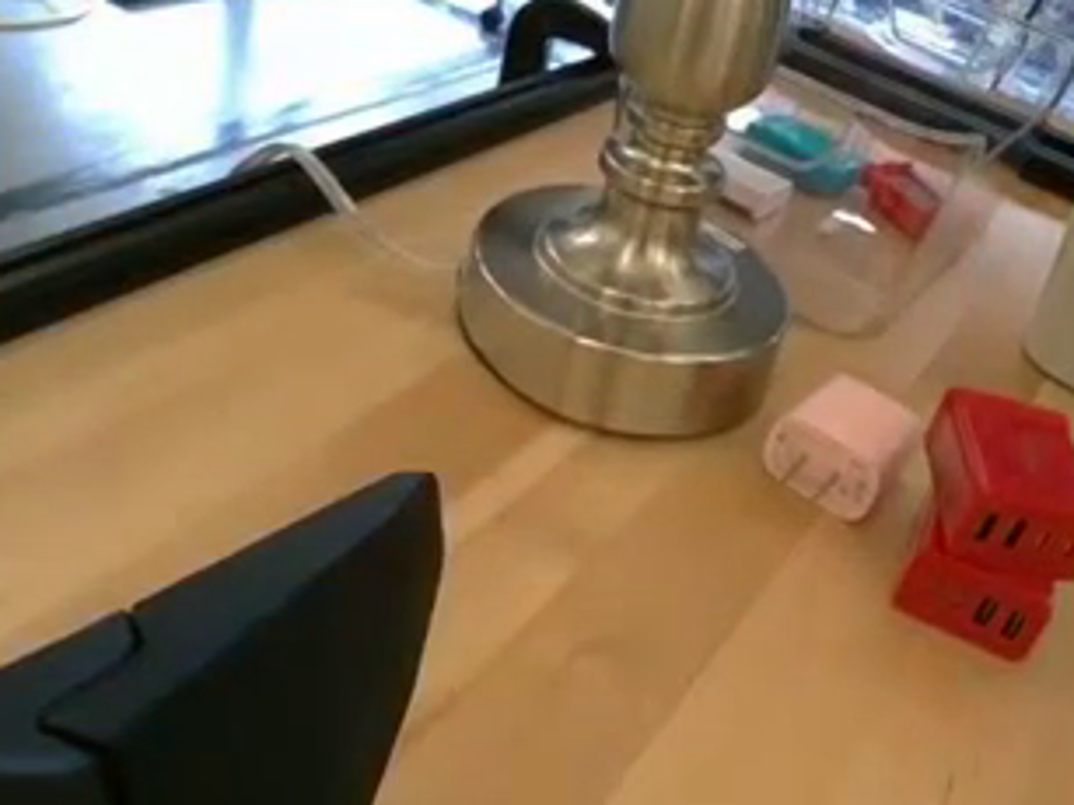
[request] To grab the pink charger from the side while staying clear of the red block at (1016,505), approach from its left or right side, camera's view?
A. right
B. left
[reply] B
[request] To spot the pink charger near the beginning of an edge-to-edge sweep of the photo, should the sweep begin at the right or left edge?
A. left
B. right
[reply] B
